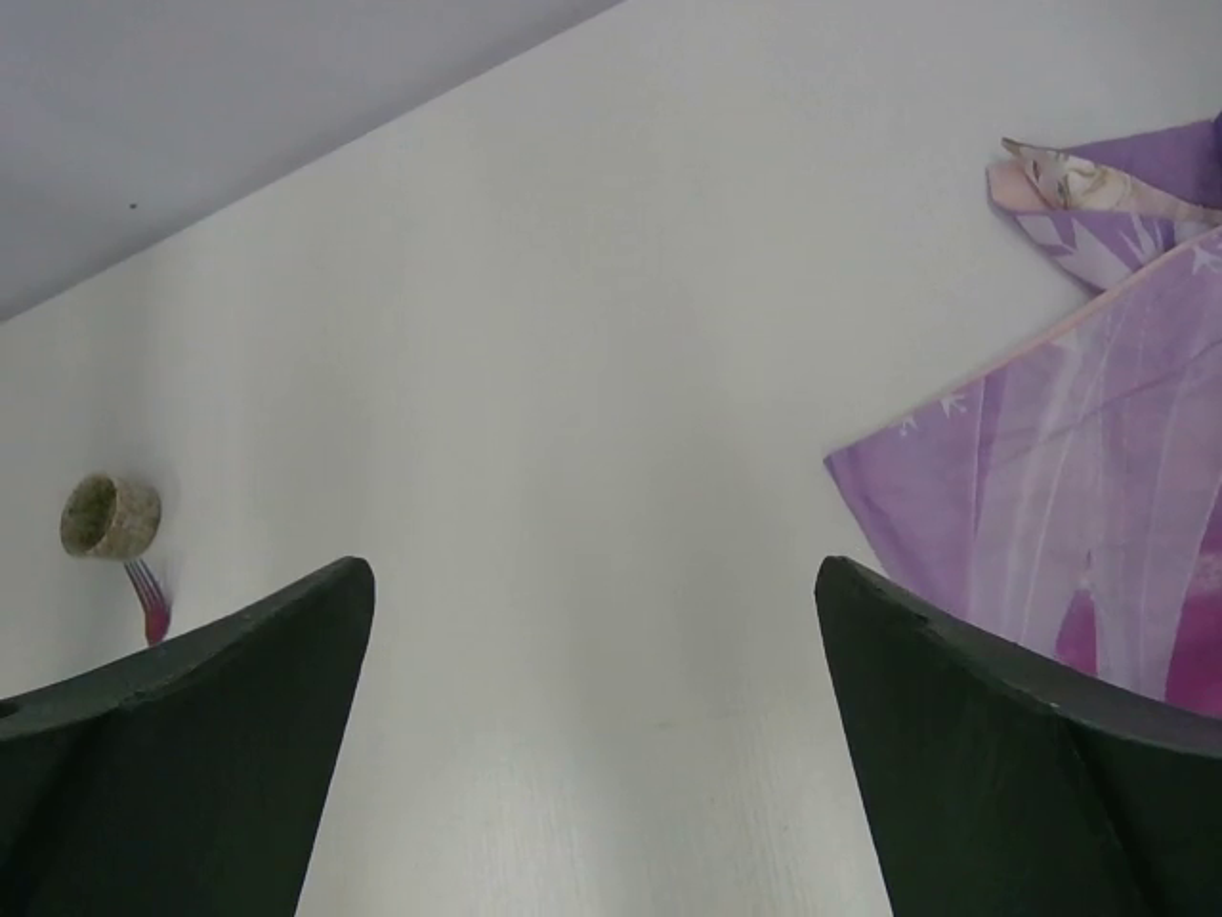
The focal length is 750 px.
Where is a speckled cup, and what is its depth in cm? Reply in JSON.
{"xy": [111, 514], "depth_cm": 62.8}
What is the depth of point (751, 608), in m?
0.40
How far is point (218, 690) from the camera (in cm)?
8.9
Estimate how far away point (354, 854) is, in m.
0.46
